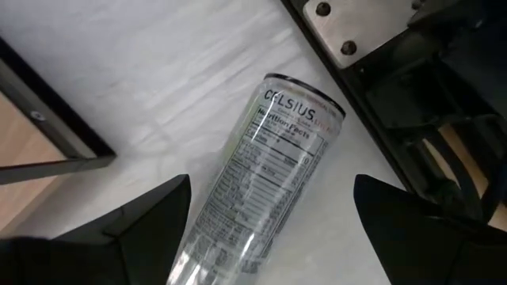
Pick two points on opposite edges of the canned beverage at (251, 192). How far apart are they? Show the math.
Real size ≈ 4.6 cm
Opposite edges: (219, 174), (289, 213)
Apparent size = √((289 - 219)² + (213 - 174)²) = 80 px
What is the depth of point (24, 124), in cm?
14.6
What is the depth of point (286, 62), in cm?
18.3
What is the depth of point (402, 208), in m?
0.080
